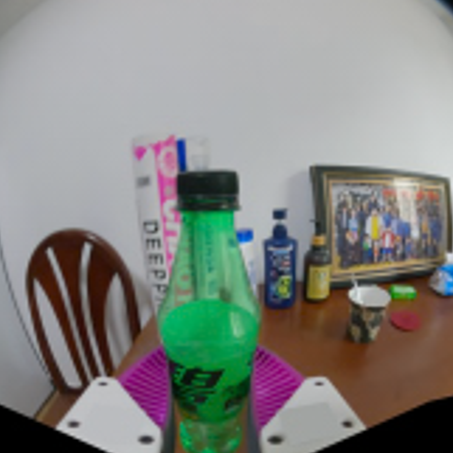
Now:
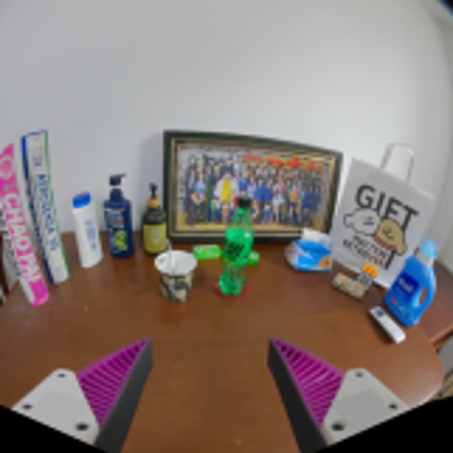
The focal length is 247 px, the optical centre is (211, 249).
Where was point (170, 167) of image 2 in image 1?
[324, 204]
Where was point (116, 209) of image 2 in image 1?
[282, 248]
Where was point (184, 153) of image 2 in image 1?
[333, 190]
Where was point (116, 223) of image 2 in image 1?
[282, 265]
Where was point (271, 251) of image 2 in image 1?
[417, 285]
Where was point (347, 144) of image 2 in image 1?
[446, 171]
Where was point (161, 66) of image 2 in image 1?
[292, 101]
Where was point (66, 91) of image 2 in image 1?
[191, 122]
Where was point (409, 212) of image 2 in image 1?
out of view
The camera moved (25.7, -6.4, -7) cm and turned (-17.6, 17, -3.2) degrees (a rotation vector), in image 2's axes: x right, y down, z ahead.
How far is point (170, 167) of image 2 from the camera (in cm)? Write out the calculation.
In image 1: (324, 204)
Lens distortion: too large to triangulate
Depth by eye ≈ 69.2 cm
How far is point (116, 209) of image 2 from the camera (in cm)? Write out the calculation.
In image 1: (282, 248)
Lens distortion: too large to triangulate
Depth by eye ≈ 61.8 cm
